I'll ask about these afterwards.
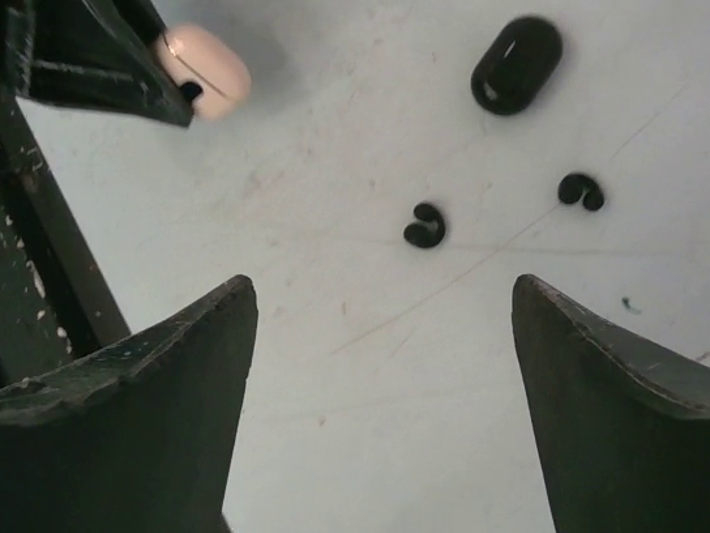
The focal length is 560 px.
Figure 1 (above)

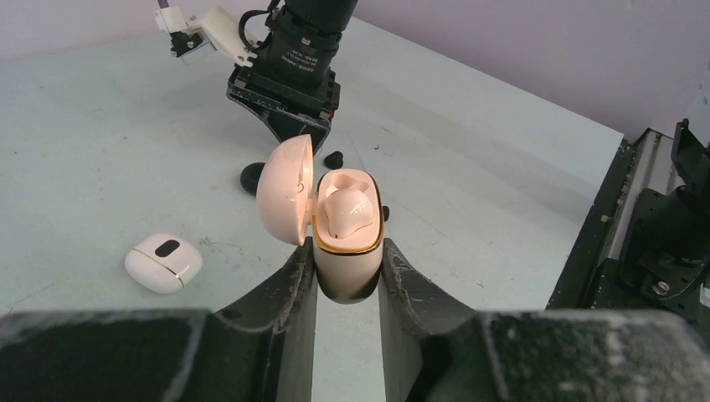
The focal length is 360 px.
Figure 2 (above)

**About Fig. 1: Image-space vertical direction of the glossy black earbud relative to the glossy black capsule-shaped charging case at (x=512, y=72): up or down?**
Down

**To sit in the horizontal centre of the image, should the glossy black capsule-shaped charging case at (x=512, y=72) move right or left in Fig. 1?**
Left

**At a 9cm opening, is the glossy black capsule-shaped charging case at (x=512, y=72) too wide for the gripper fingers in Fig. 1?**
No

